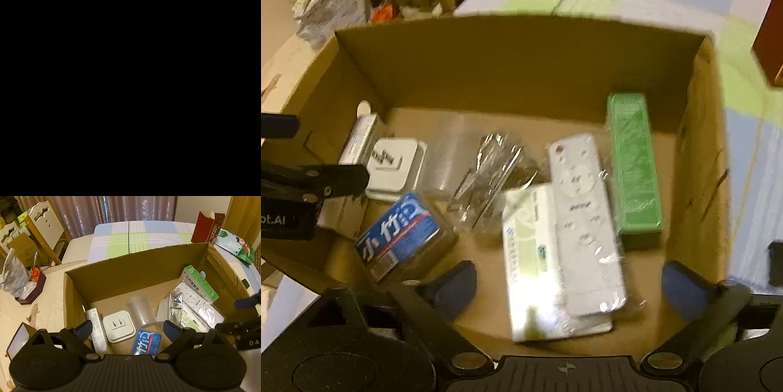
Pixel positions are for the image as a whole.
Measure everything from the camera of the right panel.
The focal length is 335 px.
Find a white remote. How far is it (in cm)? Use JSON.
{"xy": [585, 219], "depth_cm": 23.4}
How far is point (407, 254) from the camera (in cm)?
24.2
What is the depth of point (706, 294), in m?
0.094
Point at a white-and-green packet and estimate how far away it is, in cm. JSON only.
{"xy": [529, 259], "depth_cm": 24.1}
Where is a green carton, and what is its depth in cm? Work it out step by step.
Pixel: (634, 166)
Opposite edges: (612, 174), (656, 168)
Size in pixels = √((656 − 612)² + (174 − 168)²) = 44 px
True size ≈ 3.2 cm
Distance = focal length × true size ÷ size in pixels = 335 × 3.2 ÷ 44 = 24.4 cm
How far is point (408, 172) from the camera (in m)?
0.276
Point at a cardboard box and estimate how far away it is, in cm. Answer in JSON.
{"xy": [522, 54], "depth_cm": 24.5}
